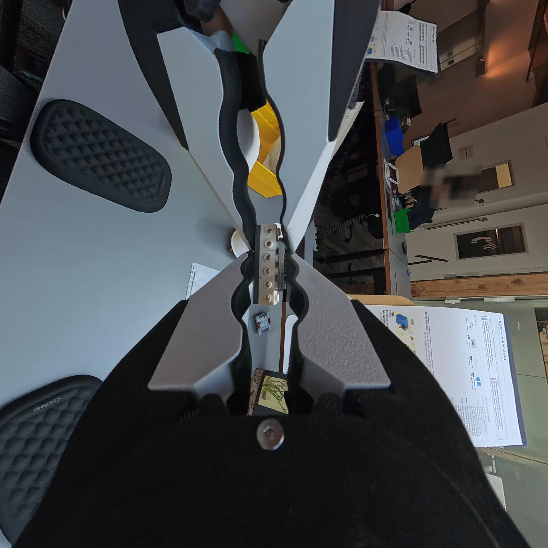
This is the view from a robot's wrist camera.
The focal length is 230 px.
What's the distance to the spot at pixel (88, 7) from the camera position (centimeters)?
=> 38.1 cm.
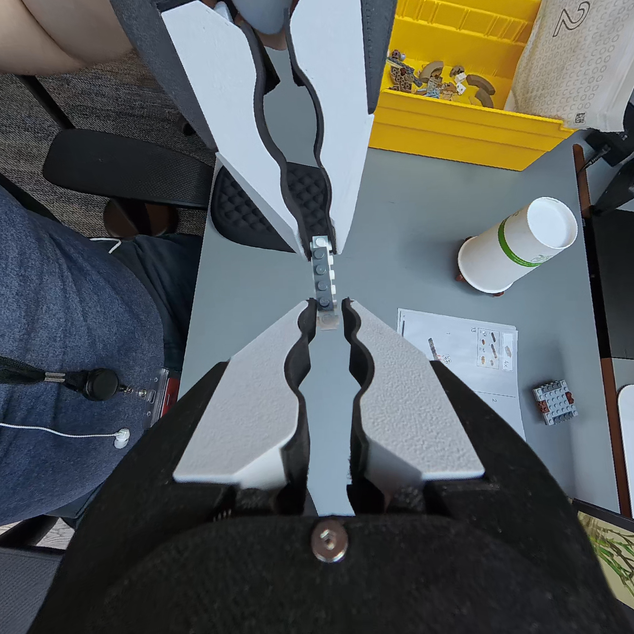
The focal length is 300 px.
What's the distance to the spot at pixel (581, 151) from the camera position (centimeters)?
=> 51.4 cm.
